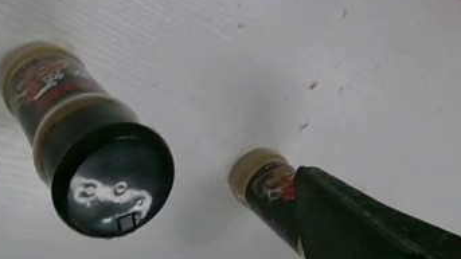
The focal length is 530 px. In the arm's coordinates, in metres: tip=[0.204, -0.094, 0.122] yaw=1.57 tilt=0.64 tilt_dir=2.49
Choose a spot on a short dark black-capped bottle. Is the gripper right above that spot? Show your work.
Short dark black-capped bottle: pixel (105, 165)
Spot straight below the gripper: (118, 157)
Error right in the image ≈ -0.004 m
Error up in the image ≈ -0.002 m
Image right, in the arm's axes = (cos(yaw), sin(yaw)) = (cos(1.57), sin(1.57)) = (0.001, 1.000)
Image up, in the arm's axes = (-sin(yaw), cos(yaw)) = (-1.000, 0.001)
Move = error right × image right + error up × image up = -0.004 × (0.001, 1.000) + (-0.002) × (-1.000, 0.001) = (0.002, -0.004) m
Target = tip + move = (0.204, -0.094) + (0.002, -0.004) = (0.206, -0.098) m
Distance to move = √(0.002² + (-0.004)²) = 0.004 m
Lined up (within 0.02 m)? 0.004 < 0.02, so yes
